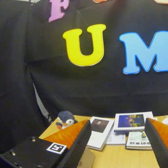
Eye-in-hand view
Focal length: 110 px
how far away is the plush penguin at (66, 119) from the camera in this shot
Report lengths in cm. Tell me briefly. Around 58.9 cm.
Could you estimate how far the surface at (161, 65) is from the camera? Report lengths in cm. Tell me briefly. Estimated at 55.2 cm.
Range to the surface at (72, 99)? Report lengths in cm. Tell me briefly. Around 95.8 cm.
